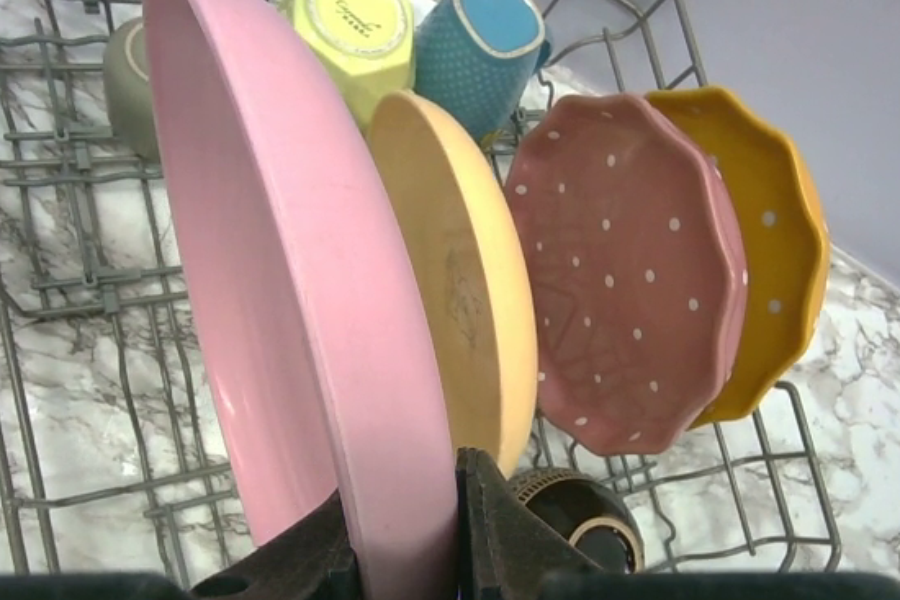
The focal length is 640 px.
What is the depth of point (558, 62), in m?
0.50
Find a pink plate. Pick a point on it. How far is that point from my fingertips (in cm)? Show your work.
Where the fingertips would meet: at (433, 465), depth ≈ 14.9 cm
Pink plate: at (625, 221), depth ≈ 33.7 cm
Forward = object depth - fingertip depth = 33.7 - 14.9 = 18.8 cm
Right of the fingertips ≈ 9.4 cm
Down from the fingertips ≈ -10.3 cm
Straight-line distance = √(forward² + right² + down²) = √(18.8² + 9.4² + (-10.3)²) = 23.4 cm
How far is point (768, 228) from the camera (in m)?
0.33
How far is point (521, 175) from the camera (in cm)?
39.7
